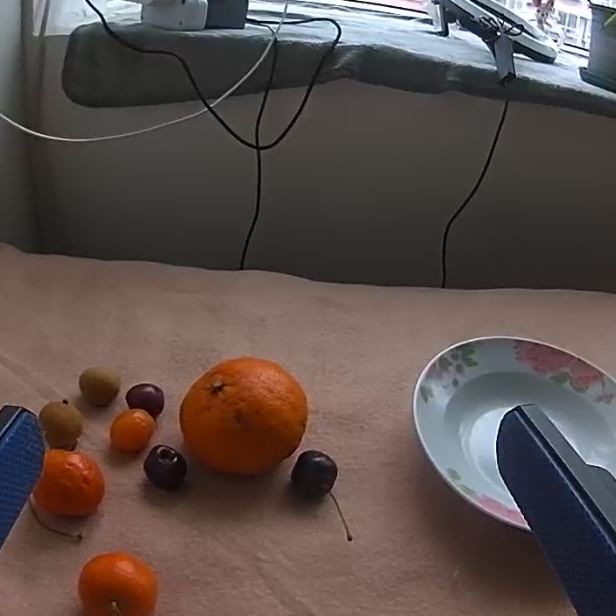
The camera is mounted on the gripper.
The large orange at (245, 412) has a width of 0.071 meters.
Of the grey sill and the floral plate, nearest the camera position is the floral plate.
The large orange at (245, 412) appears at a camera distance of 0.278 meters.
